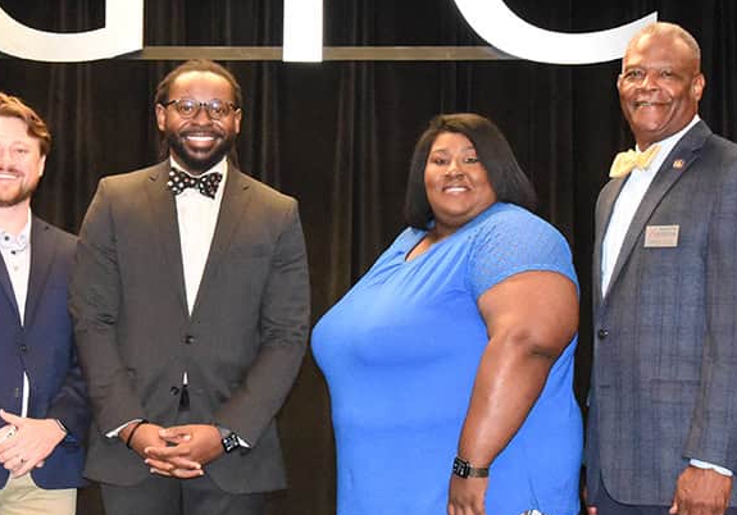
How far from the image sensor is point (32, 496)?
3571 millimetres

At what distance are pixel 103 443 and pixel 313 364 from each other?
1614 millimetres

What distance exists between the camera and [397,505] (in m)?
2.83

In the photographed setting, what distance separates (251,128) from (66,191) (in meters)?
0.75

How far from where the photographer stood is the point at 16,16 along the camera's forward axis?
5126 millimetres

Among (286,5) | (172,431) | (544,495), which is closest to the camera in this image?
(544,495)

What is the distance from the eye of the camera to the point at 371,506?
287 cm

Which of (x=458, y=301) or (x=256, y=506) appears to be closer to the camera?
(x=458, y=301)

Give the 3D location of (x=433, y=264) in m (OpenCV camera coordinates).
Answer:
(0.14, 0.02, 2.95)

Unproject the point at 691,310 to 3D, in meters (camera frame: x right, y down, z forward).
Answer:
(0.72, 0.12, 3.10)

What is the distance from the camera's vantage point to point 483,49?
4.77 meters

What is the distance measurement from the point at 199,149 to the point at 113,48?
1162 millimetres

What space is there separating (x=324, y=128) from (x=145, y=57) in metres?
0.77

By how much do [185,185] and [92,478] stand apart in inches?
32.5

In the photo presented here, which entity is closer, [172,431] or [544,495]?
[544,495]

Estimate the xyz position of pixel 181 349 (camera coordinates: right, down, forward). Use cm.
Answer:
(-49, 24, 350)

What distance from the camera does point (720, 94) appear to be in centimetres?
514

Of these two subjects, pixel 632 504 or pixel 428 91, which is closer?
pixel 632 504

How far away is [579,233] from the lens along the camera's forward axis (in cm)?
515

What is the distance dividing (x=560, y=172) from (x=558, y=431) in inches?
91.8

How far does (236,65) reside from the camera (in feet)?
17.0

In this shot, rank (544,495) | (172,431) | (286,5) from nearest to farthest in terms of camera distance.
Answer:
1. (544,495)
2. (172,431)
3. (286,5)

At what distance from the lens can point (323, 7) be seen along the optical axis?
5.03 metres
